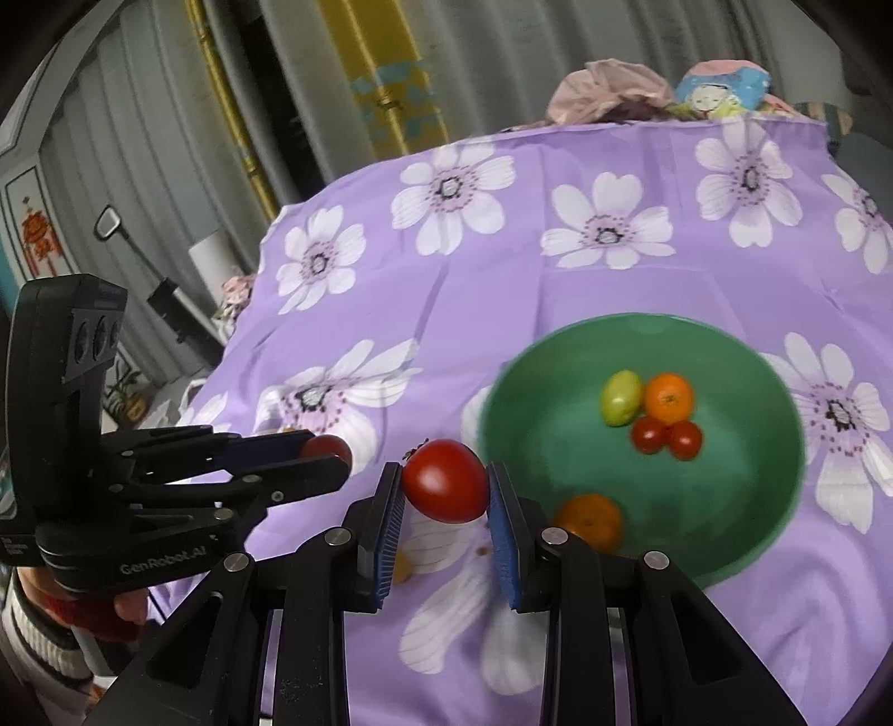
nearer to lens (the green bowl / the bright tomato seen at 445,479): the bright tomato
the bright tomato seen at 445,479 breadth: 28 millimetres
